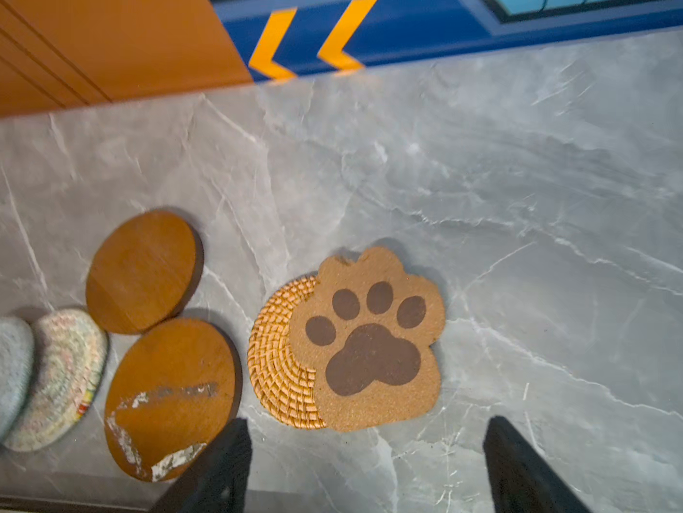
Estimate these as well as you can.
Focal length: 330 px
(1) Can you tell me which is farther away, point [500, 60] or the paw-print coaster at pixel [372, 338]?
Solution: point [500, 60]
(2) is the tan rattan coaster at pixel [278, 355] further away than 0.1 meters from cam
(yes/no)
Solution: yes
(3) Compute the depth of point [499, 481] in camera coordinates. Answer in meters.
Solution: about 0.09 meters
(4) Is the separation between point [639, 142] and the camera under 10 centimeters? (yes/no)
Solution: no
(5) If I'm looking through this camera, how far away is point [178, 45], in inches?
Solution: about 15 inches
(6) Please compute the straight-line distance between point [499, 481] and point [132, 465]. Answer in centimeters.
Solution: about 28 centimeters
